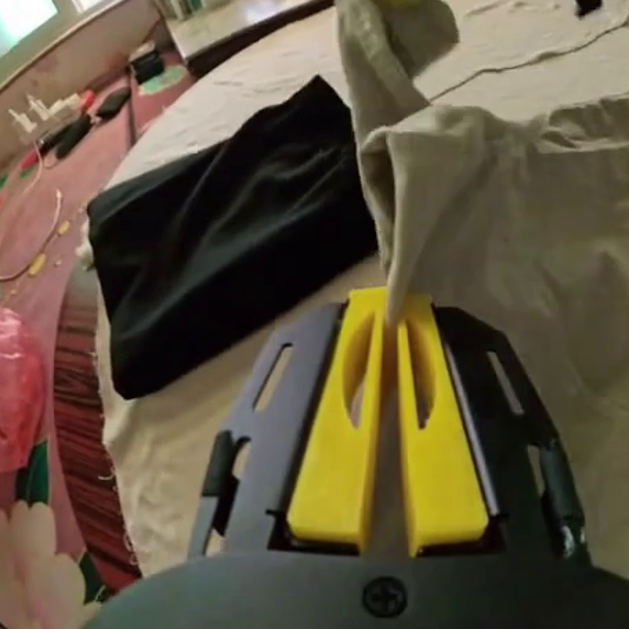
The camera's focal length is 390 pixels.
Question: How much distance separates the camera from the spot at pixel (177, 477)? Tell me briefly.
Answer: The scene depth at the spot at pixel (177, 477) is 339mm.

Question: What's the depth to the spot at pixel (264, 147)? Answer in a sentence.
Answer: Along the camera's viewing axis, the spot at pixel (264, 147) is 450mm out.

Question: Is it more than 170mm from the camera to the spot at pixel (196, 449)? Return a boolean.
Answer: true

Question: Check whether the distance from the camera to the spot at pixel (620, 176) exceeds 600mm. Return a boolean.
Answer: false

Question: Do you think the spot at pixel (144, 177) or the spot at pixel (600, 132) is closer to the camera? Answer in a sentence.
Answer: Comparing the spot at pixel (144, 177) and the spot at pixel (600, 132), the smaller distance from the camera belongs to the spot at pixel (600, 132).

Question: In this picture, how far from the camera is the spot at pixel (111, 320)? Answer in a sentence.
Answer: In camera coordinates, the spot at pixel (111, 320) has a depth of 418mm.

